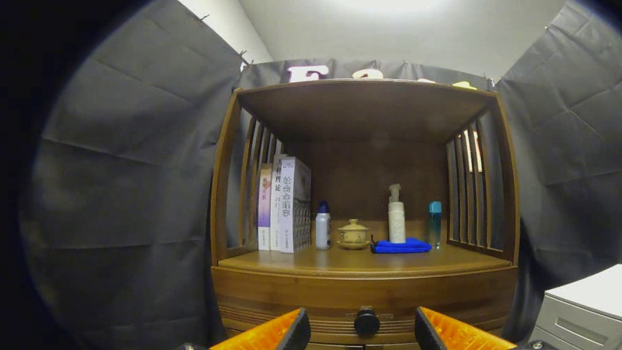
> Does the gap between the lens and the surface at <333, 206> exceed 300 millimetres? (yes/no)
Yes
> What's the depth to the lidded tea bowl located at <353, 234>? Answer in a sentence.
The lidded tea bowl located at <353, 234> lies at roughly 538 millimetres from the camera.
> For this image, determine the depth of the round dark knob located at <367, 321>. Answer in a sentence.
The round dark knob located at <367, 321> sits 239 millimetres from the camera.
